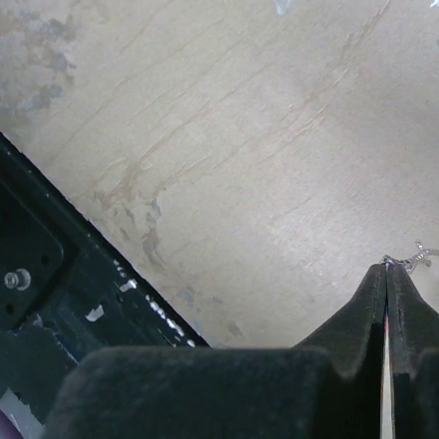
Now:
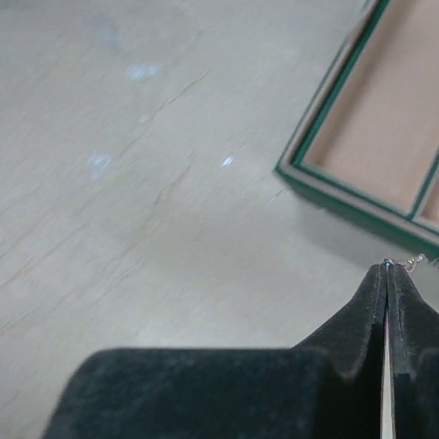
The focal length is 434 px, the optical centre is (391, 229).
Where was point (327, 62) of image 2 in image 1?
out of view
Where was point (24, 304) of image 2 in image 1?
[199, 149]
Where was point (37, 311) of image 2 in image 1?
[210, 158]
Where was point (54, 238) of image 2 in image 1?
[232, 79]
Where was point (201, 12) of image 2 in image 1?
out of view
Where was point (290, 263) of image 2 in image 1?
out of view
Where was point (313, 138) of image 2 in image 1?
out of view
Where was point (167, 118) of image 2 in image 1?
out of view
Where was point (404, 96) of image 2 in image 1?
out of view
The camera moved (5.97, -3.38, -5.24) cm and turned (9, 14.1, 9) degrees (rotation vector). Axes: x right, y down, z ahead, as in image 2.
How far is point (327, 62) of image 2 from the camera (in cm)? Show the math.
Match in image 1: out of view, so can't triangulate
Depth by eye ≈ 29.3 cm
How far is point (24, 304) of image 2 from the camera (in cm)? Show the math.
Match in image 1: (199, 149)
Lens distortion: too large to triangulate
Depth by eye ≈ 26.7 cm
